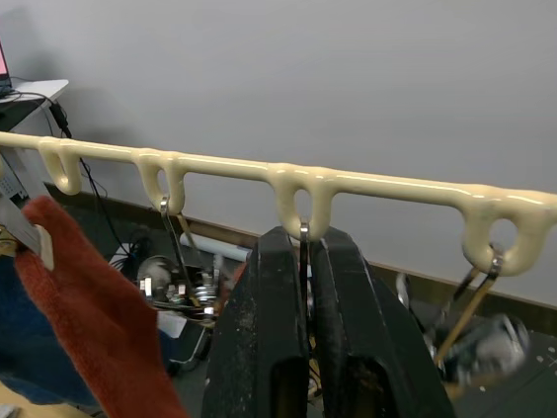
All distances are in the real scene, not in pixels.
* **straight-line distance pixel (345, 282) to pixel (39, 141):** 4in.
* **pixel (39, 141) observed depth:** 5in.
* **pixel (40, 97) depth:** 36in.
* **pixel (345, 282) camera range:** 3in.
